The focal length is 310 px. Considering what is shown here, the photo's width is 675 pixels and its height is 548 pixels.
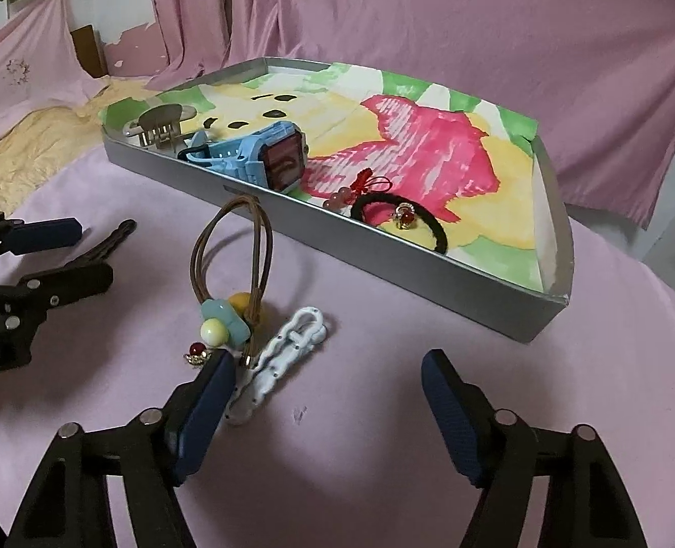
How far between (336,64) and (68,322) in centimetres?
35.8

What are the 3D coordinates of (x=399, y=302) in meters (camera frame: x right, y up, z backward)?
(0.030, -0.014, -0.146)

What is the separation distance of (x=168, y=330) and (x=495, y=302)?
146 millimetres

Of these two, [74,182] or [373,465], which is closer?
[373,465]

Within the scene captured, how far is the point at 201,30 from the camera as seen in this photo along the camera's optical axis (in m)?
1.02

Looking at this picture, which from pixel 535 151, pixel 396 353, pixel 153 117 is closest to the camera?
pixel 396 353

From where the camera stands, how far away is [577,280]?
0.17m

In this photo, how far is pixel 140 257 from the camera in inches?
5.85

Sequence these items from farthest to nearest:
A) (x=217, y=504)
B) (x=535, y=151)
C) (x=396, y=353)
(x=535, y=151) → (x=396, y=353) → (x=217, y=504)

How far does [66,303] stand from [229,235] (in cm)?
9.6

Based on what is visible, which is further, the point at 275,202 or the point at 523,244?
the point at 523,244

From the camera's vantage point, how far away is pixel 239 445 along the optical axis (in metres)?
0.10

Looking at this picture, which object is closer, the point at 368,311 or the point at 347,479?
the point at 347,479

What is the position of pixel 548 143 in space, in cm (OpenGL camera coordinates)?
(62.3, 38.0, -69.6)

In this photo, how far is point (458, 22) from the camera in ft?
1.96

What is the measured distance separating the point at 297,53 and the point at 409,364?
0.93 m

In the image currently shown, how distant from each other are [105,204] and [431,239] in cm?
22.1

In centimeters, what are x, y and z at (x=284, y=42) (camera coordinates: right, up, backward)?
(-15.0, 68.9, -72.5)

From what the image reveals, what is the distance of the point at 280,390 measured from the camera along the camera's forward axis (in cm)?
11.5

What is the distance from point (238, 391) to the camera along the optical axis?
11.1 centimetres

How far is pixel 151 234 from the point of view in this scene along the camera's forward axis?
160mm

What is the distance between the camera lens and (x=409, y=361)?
12.8cm

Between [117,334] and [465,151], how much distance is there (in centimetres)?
29.1
